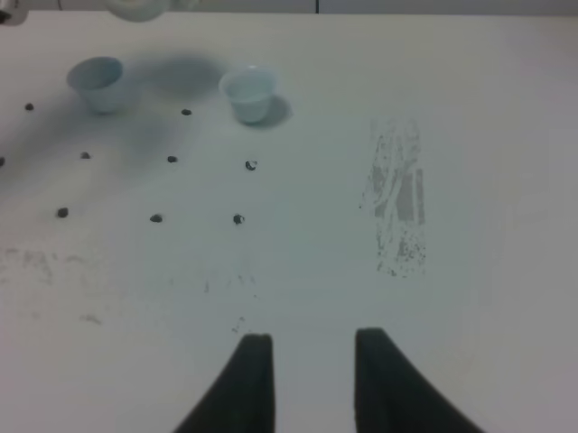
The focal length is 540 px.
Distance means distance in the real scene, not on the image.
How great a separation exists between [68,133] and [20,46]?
0.661 ft

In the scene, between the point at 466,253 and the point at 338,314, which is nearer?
the point at 338,314

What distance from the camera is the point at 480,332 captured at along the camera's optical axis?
39.8 cm

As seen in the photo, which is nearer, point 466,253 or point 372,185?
point 466,253

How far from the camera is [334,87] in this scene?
1.970ft

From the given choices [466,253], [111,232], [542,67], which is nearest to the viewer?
[466,253]

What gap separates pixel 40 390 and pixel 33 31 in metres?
0.734

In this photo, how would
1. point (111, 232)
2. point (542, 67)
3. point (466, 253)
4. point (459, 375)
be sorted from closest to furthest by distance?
point (459, 375) < point (466, 253) < point (111, 232) < point (542, 67)

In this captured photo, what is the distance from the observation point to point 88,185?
520 millimetres

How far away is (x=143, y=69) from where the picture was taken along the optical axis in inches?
25.21

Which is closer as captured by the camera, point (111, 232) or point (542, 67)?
point (111, 232)

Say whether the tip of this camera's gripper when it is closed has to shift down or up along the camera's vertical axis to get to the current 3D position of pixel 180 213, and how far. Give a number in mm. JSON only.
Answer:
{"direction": "up", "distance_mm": 37}

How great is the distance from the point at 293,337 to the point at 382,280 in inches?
3.38

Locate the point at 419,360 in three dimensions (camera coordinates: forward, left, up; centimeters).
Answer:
(38.7, -9.3, -9.9)

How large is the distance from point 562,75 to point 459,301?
0.323 meters

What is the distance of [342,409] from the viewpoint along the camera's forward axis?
14.43 inches

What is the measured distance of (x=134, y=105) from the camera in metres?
0.597

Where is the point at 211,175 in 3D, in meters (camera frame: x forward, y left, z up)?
(0.520, 0.073, 0.043)

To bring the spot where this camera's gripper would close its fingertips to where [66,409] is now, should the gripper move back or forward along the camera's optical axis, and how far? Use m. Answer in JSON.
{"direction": "back", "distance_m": 0.027}

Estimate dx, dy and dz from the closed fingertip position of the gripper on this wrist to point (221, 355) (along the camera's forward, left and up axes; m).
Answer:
(0.278, 0.053, -0.068)

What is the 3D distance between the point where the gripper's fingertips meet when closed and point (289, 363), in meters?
0.281

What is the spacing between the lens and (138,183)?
518mm

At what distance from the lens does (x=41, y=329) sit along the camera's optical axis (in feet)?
1.386

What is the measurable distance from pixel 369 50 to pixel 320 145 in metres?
0.177

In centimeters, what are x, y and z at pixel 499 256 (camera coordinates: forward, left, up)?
(44.0, -17.0, -2.9)

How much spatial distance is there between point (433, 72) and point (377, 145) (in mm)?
139

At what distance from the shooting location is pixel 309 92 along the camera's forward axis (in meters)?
0.597
